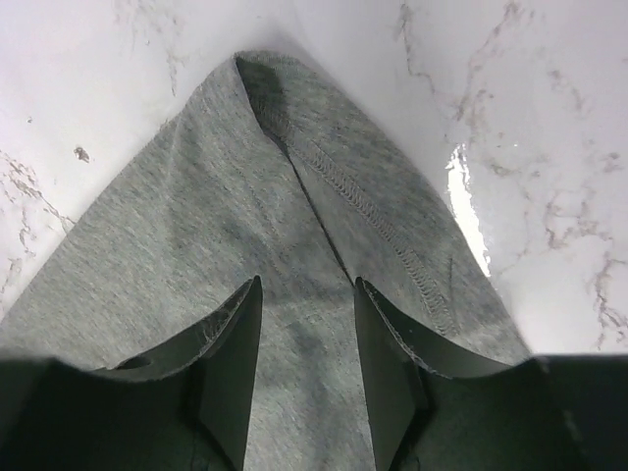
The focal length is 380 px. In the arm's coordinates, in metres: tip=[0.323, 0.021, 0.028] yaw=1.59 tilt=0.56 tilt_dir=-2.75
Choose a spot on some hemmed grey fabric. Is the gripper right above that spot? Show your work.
Hemmed grey fabric: pixel (271, 181)
Where the gripper would land: (313, 276)
Gap right in the image ≈ -0.016 m
Gap up in the image ≈ 0.040 m
Image right, in the arm's axes = (cos(yaw), sin(yaw)) = (cos(1.59), sin(1.59)) = (-0.019, 1.000)
Image up, in the arm's axes = (-sin(yaw), cos(yaw)) = (-1.000, -0.019)
Move = gap right * image right + gap up * image up = -0.016 * (-0.019, 1.000) + 0.040 * (-1.000, -0.019) = (-0.040, -0.017) m
Target = tip + move = (0.323, 0.021) + (-0.040, -0.017) = (0.283, 0.004) m
Length of the move = sqrt((-0.040)^2 + (-0.017)^2) = 0.043 m
Lined up (within 0.02 m)? 0.043 >= 0.02, so no
